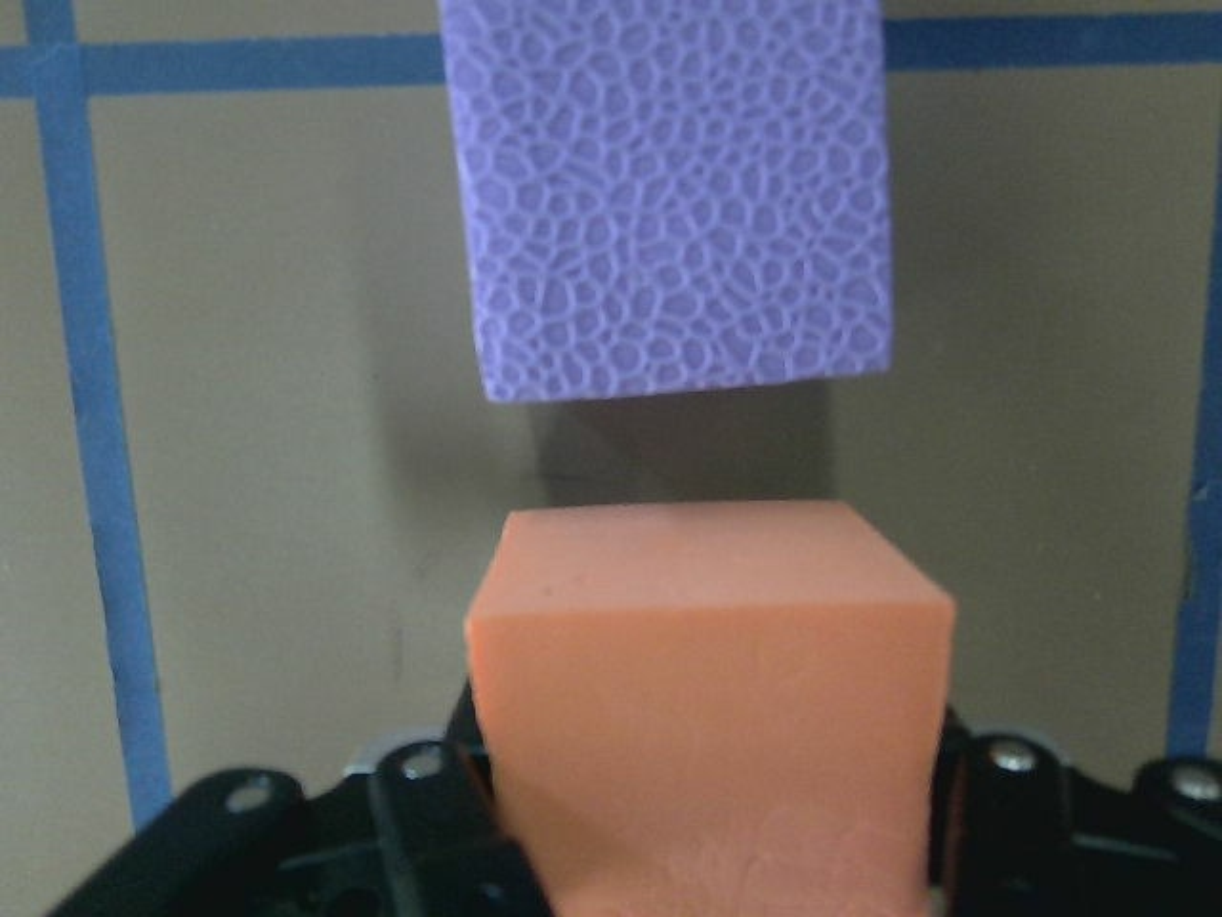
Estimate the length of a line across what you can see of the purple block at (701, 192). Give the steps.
Real size ≈ 5.8 cm
Edge pixels: (461, 203), (888, 185)
Apparent size = √((888 − 461)² + (203 − 185)²) = 427 px
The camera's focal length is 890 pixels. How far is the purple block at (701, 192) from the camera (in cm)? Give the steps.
Depth = focal length × real size ÷ apparent size = 890 × 5.8 ÷ 427 = 12.1 cm
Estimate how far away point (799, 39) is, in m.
0.118
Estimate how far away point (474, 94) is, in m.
0.118
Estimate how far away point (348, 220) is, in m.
0.182
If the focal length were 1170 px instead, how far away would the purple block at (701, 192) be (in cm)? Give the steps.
Depth = focal length × real size ÷ apparent size = 1170 × 5.8 ÷ 427 = 15.9 cm
